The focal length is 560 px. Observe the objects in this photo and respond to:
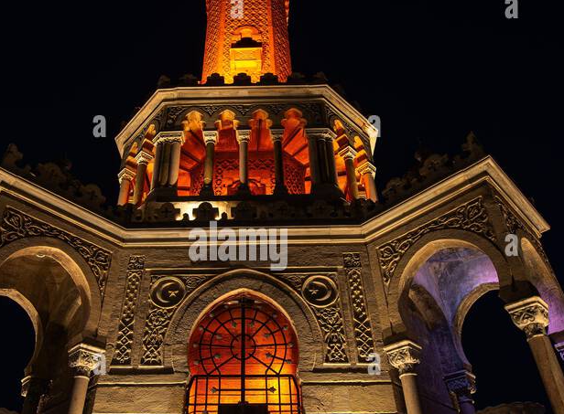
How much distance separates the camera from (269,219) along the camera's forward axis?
546 inches

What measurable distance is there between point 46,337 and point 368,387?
8048 millimetres

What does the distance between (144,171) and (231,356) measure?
23.8 feet

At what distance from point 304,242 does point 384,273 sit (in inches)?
80.4

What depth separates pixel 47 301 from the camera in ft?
45.7

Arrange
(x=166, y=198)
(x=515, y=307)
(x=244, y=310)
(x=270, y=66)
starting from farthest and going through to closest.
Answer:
(x=270, y=66)
(x=166, y=198)
(x=244, y=310)
(x=515, y=307)

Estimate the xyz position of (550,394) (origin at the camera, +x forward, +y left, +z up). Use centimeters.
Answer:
(1002, -478, -336)

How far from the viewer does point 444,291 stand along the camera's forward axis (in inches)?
577

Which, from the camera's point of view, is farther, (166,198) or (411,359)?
(166,198)

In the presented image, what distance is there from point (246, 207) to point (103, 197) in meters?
3.50

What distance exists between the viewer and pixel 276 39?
22.6 meters

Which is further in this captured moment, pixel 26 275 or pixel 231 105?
pixel 231 105

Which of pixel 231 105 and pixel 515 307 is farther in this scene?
pixel 231 105

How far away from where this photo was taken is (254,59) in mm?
21623

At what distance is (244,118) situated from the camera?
58.6 ft

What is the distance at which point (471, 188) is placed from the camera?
1235 centimetres

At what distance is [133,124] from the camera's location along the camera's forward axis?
60.9 feet

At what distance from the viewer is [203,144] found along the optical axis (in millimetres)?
18627

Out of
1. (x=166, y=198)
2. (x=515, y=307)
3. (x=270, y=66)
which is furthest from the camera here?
(x=270, y=66)

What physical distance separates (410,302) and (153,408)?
661 cm

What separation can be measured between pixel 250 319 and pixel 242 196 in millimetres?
3765

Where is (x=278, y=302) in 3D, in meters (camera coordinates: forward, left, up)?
(12.61, 0.08, -2.19)

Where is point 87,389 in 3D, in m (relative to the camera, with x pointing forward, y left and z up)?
(10.83, 3.99, -3.73)
